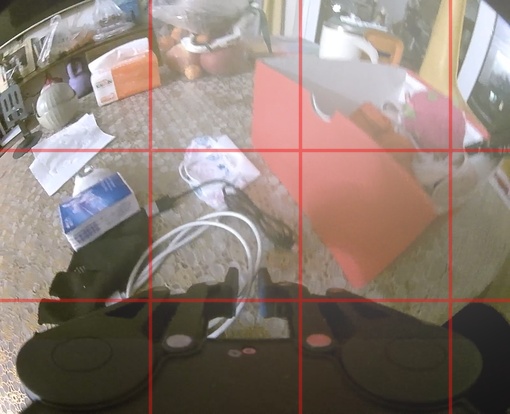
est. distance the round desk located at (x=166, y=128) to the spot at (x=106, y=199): 16 cm
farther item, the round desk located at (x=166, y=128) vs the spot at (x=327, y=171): the round desk located at (x=166, y=128)
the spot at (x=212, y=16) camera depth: 30 cm
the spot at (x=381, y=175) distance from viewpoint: 12 cm
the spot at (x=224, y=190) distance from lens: 23 cm
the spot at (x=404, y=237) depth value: 12 cm
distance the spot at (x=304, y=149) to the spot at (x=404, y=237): 11 cm
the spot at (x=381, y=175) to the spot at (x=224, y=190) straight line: 15 cm
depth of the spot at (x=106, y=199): 19 cm
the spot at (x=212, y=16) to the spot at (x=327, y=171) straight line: 36 cm
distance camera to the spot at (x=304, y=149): 19 cm
